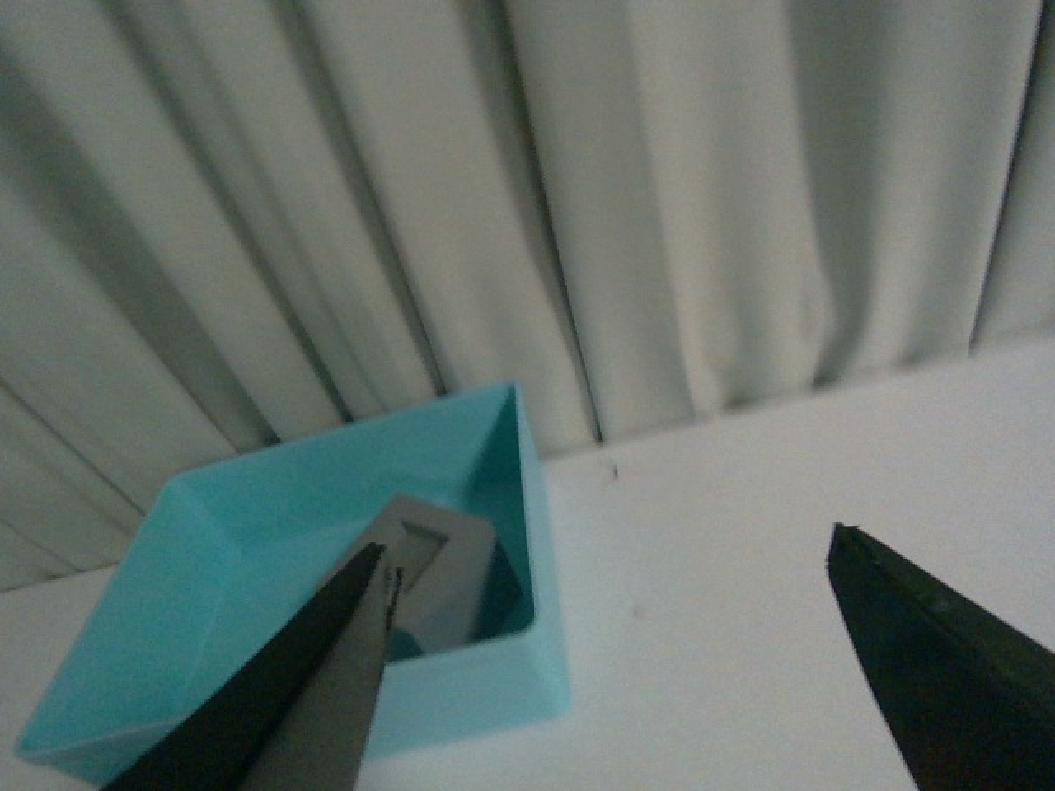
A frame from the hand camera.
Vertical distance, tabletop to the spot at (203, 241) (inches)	11
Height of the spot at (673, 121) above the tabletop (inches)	10
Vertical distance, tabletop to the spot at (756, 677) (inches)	0
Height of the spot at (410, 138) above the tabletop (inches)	12
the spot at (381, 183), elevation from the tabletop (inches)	11
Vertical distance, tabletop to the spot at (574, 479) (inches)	0
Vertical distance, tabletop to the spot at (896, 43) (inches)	11
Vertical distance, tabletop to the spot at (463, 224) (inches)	9
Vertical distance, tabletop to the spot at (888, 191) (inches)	7
